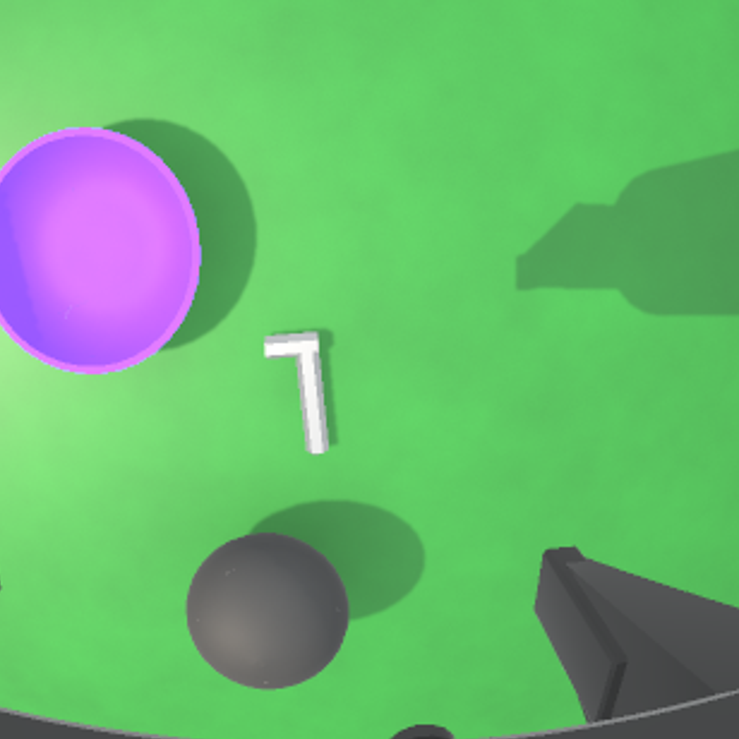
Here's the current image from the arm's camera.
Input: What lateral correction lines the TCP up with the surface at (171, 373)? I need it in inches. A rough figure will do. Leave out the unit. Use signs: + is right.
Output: -2
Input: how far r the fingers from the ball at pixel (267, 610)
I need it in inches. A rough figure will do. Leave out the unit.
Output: 6
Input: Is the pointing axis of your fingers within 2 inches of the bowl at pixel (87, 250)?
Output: No.
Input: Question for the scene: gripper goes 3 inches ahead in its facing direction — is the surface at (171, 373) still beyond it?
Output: Yes.
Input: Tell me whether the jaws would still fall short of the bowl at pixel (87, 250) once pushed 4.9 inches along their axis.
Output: Yes.
